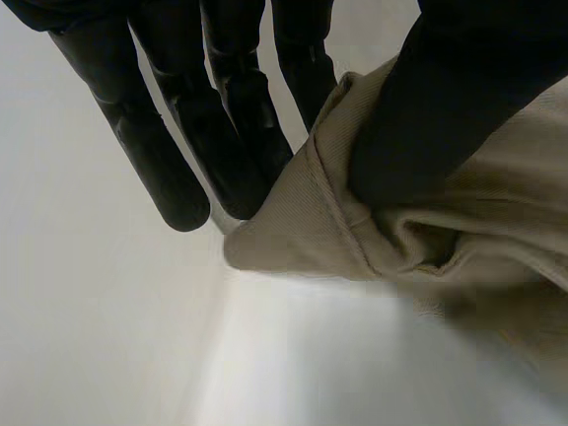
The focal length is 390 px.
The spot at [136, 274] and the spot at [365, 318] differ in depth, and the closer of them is the spot at [365, 318].
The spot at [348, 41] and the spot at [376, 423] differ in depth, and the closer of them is the spot at [376, 423].
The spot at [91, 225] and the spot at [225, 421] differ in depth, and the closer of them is the spot at [225, 421].
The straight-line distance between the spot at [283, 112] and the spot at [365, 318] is 0.403 metres.
